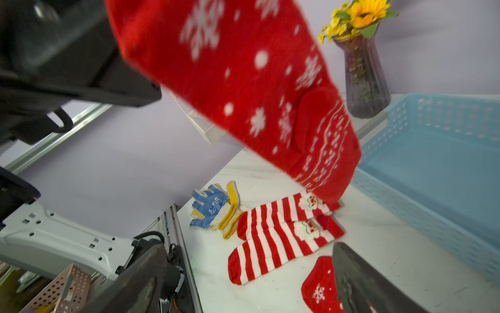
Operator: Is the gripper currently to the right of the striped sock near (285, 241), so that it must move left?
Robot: Nope.
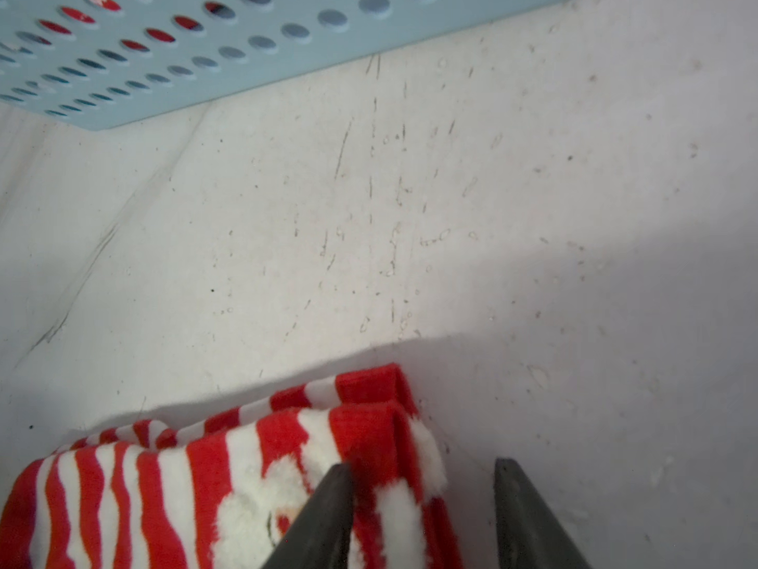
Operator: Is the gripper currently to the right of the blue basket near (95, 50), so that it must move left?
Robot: Yep.
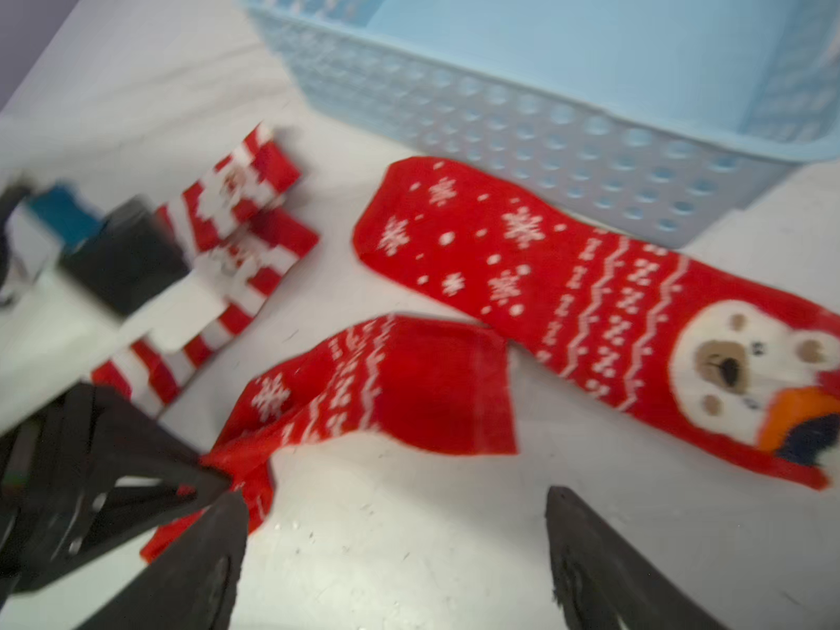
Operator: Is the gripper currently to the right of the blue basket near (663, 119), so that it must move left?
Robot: Nope.
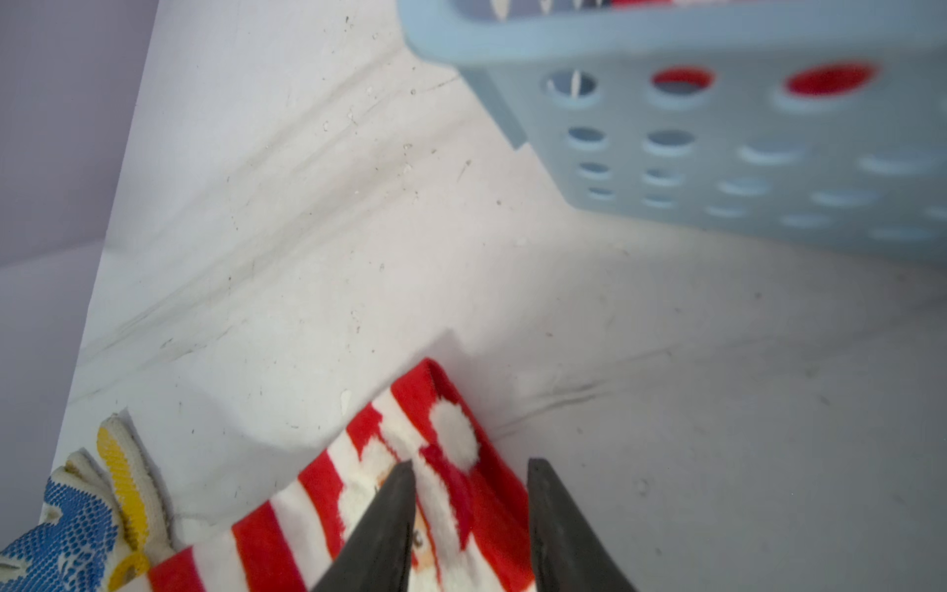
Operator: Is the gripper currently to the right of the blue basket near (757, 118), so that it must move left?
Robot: Nope.
